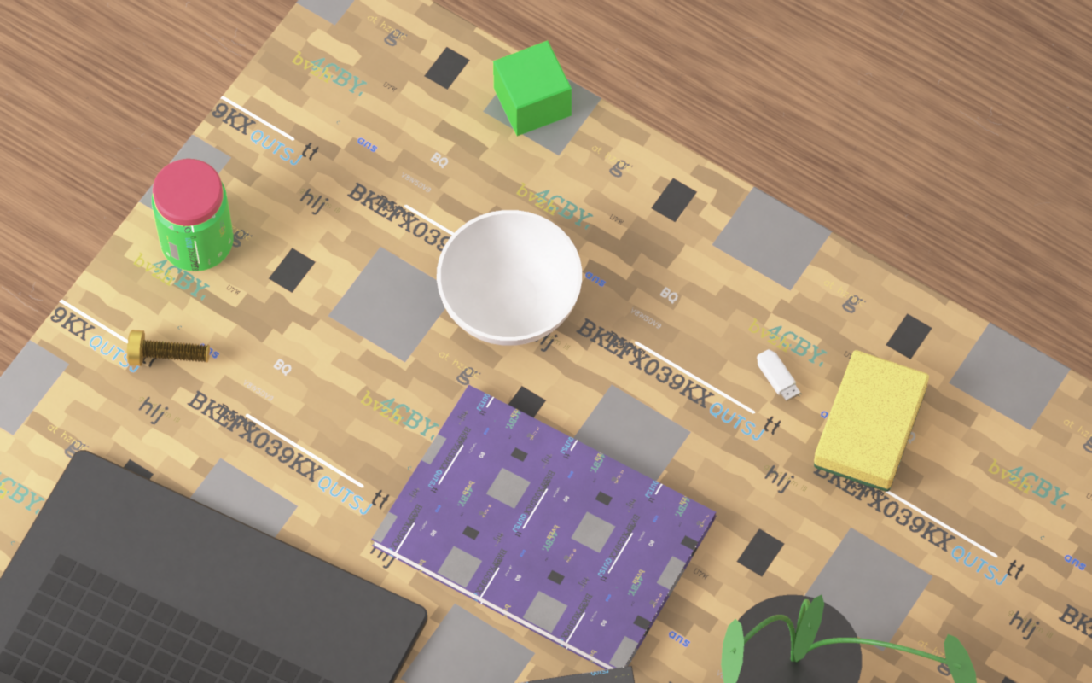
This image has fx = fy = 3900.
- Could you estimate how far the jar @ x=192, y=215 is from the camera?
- 3.26 metres
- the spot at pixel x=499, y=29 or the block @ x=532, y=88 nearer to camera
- the block @ x=532, y=88
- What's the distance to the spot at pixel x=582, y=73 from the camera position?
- 4.35 metres
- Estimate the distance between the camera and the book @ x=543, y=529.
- 3.23 metres
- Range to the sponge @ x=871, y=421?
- 3.25 metres
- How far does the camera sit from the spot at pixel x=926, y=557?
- 3.23 metres
